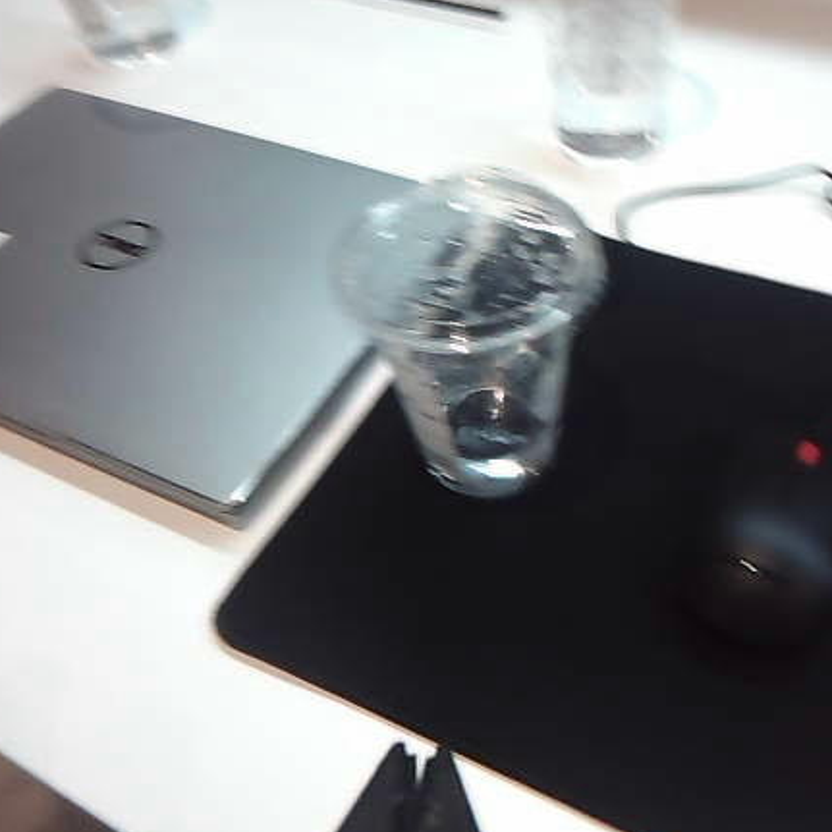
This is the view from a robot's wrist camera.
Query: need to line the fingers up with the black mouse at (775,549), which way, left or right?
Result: Right.
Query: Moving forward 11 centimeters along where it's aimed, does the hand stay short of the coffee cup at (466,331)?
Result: Yes.
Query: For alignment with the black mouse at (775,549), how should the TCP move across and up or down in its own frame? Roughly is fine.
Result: 0.10 meters right / 0.12 meters down.
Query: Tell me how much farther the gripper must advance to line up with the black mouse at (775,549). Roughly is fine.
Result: ~0.19 meters.
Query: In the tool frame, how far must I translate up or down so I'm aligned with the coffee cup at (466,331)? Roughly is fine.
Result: 0.04 meters down.
